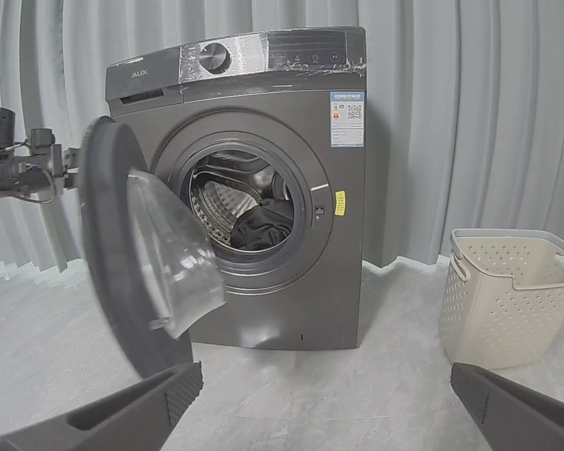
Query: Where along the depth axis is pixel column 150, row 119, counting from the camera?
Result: Approximately 55.8 centimetres
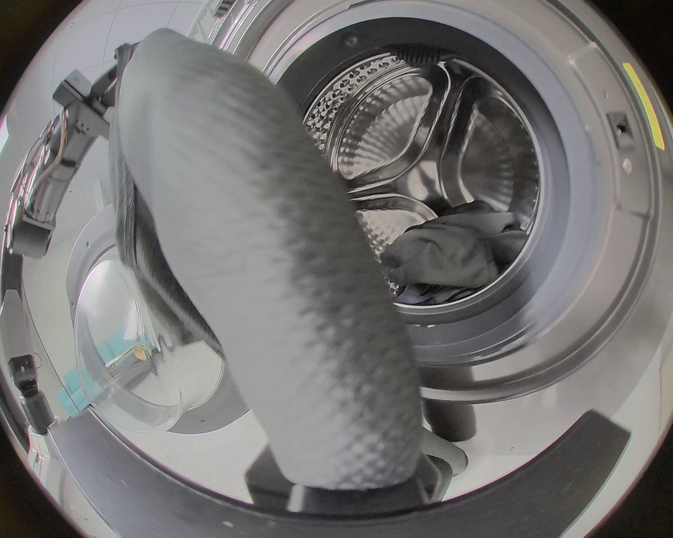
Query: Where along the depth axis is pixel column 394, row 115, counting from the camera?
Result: Approximately 30.6 centimetres
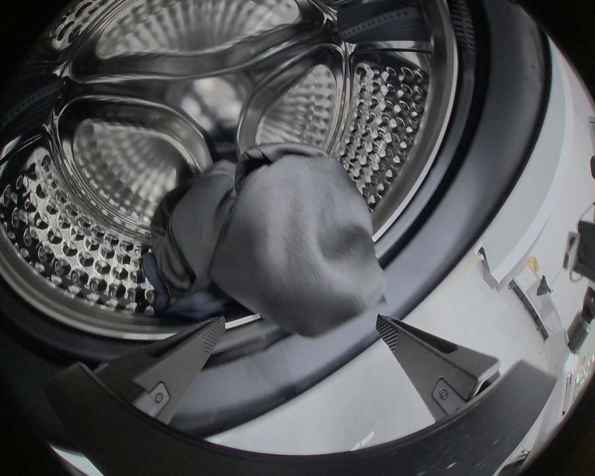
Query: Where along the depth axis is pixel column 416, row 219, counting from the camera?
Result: Approximately 12.6 centimetres
